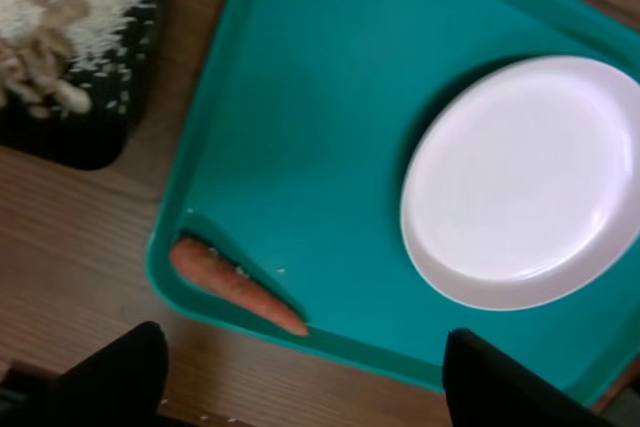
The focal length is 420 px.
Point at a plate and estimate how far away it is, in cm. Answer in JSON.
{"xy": [537, 178], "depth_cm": 30.0}
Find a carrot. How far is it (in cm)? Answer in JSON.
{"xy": [198, 262], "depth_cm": 28.3}
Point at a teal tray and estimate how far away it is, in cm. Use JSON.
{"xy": [351, 45], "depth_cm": 26.4}
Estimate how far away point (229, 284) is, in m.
0.295
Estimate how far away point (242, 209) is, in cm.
30.0
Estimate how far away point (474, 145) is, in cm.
28.6
